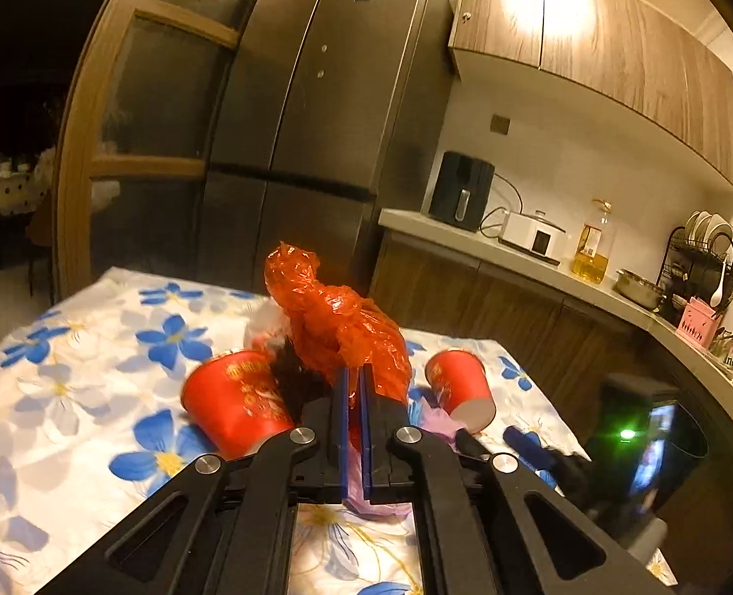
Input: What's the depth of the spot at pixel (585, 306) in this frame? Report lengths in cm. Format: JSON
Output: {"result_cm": 77.6}
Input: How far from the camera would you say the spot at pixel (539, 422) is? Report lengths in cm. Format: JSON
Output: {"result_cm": 36.0}
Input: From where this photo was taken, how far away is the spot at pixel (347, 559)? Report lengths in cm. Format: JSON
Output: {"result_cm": 14.5}
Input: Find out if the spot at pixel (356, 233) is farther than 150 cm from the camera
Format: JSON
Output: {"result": false}
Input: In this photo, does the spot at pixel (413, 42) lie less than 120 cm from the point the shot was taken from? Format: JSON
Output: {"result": true}
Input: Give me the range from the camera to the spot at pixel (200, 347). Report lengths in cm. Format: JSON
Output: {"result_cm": 30.9}
